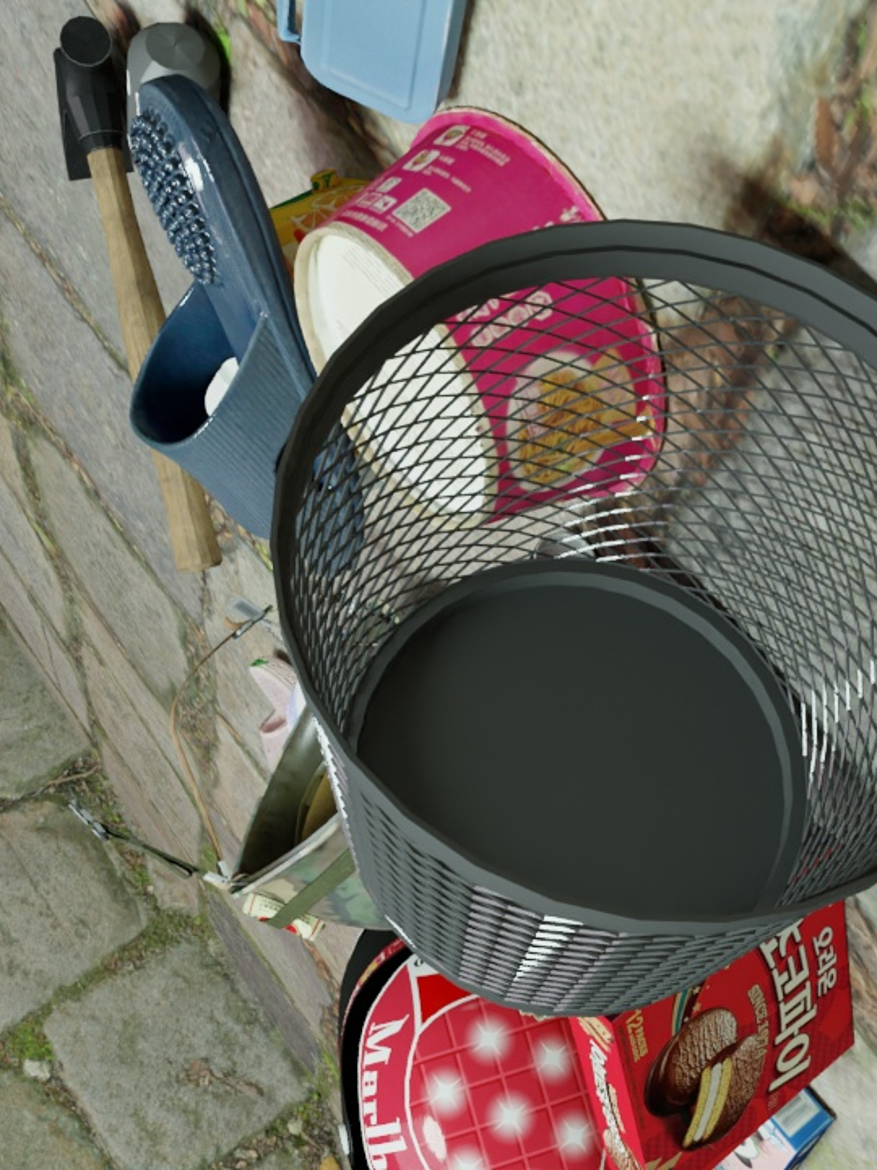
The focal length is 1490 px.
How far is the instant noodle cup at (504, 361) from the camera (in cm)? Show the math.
Edges: (443, 110), (614, 496)
True size ≈ 17.7 cm
Size in pixels = √((614 - 443)² + (496 - 110)²) = 422 px
Distance from the camera = focal length · true size / size in pixels = 1490 · 17.7 / 422 = 62.5 cm
